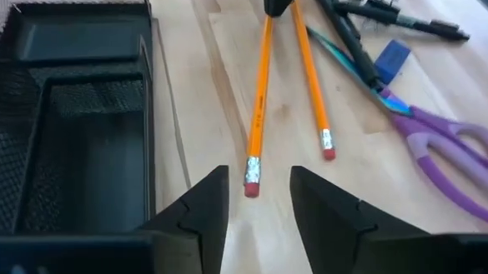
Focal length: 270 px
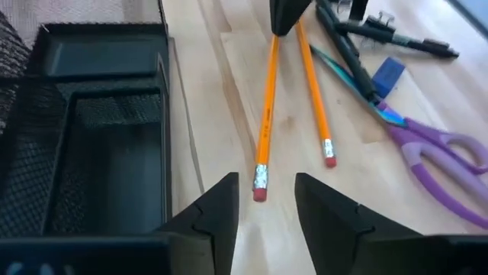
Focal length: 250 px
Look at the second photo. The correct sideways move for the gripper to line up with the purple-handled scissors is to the right.
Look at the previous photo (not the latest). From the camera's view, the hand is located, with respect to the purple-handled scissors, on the left.
